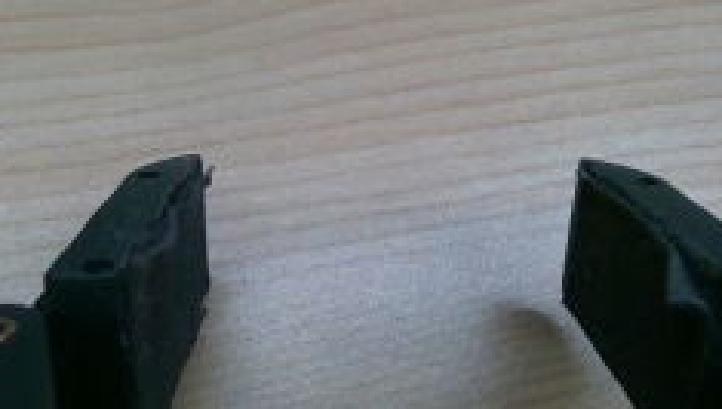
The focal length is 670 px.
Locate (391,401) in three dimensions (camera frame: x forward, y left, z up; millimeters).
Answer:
(102, -4, -29)

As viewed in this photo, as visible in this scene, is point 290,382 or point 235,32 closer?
point 290,382

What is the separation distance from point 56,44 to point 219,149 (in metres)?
0.043

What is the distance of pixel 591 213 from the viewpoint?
9.1 cm

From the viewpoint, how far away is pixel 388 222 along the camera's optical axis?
0.118 meters

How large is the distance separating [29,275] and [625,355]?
3.47 inches

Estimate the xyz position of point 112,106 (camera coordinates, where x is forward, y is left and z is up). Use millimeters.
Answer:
(124, 48, 19)

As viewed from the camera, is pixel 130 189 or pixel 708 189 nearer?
pixel 130 189

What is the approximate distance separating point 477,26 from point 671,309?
9.1 cm

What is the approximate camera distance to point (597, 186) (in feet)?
0.292

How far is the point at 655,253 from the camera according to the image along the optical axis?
0.078 m

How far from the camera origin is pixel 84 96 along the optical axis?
0.409 ft

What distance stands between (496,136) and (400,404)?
57mm

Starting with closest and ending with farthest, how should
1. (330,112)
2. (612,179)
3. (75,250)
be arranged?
(75,250), (612,179), (330,112)

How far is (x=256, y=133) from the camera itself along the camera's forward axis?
0.411 ft

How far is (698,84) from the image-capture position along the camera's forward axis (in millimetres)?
147

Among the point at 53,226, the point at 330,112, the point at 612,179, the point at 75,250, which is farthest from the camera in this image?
the point at 330,112

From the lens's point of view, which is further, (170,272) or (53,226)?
(53,226)

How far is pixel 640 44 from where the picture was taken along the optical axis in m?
0.152

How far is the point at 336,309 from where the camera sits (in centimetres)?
10.8

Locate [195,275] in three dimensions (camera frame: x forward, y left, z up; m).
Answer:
(0.090, 0.023, -0.010)

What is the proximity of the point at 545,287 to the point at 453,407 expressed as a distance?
0.027m
